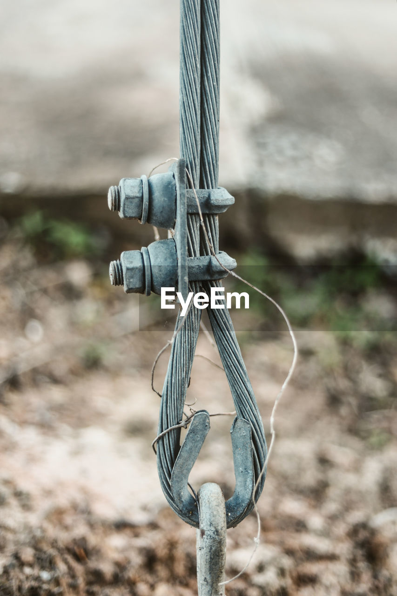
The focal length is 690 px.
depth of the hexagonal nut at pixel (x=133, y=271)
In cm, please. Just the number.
33.7
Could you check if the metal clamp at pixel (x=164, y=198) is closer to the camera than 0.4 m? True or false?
true
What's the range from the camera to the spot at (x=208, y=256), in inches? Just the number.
13.7
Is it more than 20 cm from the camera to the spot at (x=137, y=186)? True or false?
true
